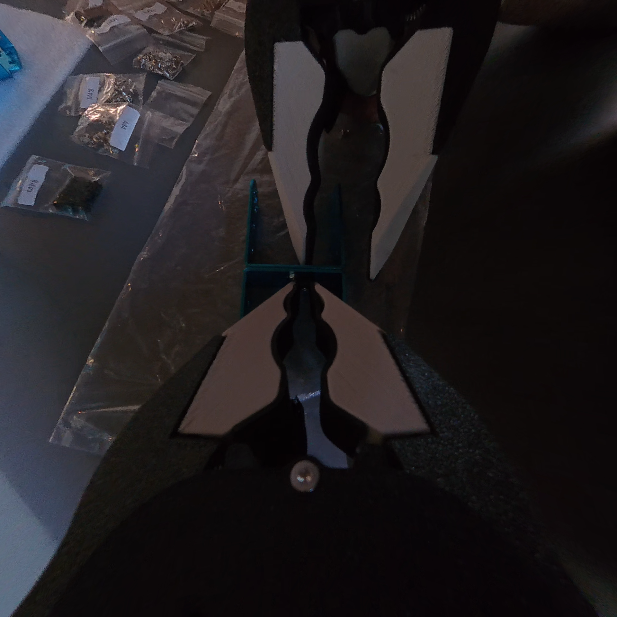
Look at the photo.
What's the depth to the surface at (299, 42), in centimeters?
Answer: Roughly 10.8 centimeters
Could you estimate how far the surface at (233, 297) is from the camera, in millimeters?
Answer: Roughly 162 millimeters
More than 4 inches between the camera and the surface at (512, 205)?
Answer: Yes
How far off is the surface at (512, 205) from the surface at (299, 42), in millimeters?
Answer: Roughly 175 millimeters
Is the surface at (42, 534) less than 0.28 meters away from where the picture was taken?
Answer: Yes
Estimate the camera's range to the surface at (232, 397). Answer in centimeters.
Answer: Roughly 7.2 centimeters
